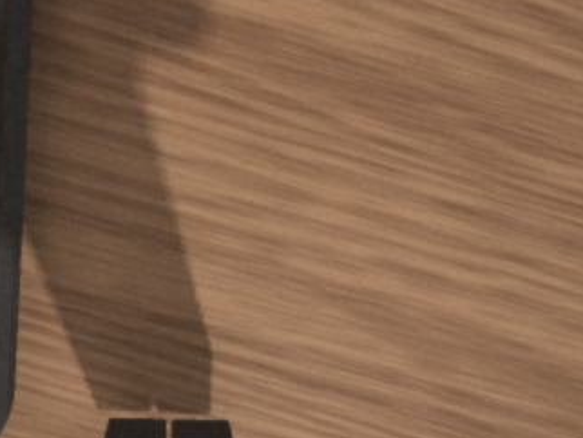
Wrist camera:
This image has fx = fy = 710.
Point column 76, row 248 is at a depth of 4.0 in.
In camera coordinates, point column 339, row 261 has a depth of 4.2 in.
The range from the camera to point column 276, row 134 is 4.0 in.
